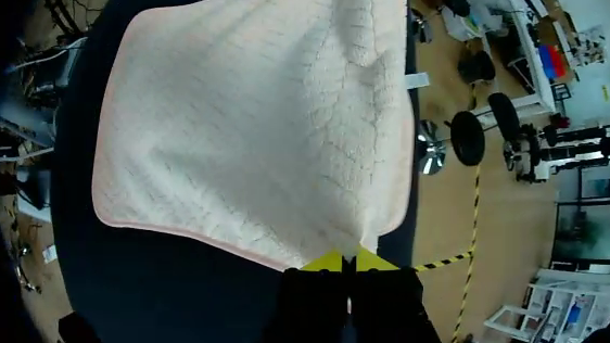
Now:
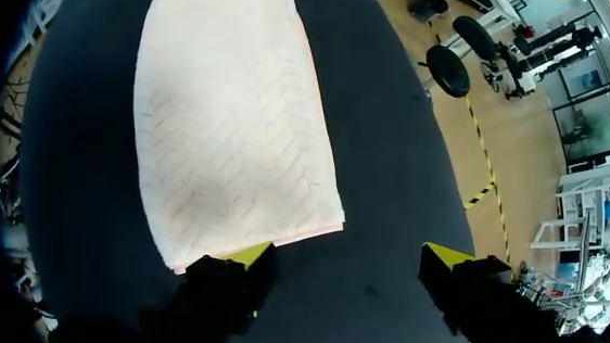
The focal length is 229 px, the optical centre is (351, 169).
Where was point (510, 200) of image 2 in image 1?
[481, 274]
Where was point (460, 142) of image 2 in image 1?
[455, 205]
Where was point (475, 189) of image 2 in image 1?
[452, 252]
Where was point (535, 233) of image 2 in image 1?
[493, 313]
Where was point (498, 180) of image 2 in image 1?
[477, 252]
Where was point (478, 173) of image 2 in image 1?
[460, 238]
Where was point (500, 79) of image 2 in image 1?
[518, 160]
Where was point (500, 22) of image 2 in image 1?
[536, 108]
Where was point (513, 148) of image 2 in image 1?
[504, 227]
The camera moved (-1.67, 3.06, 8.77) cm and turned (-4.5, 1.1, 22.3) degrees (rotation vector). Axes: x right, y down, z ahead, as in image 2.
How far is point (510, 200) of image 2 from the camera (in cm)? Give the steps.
In image 1: (481, 274)
Lens distortion: too large to triangulate
Depth by eye: about 167.4 cm
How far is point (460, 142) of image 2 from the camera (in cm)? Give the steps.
In image 1: (455, 205)
Lens distortion: too large to triangulate
Depth by eye: about 146.2 cm
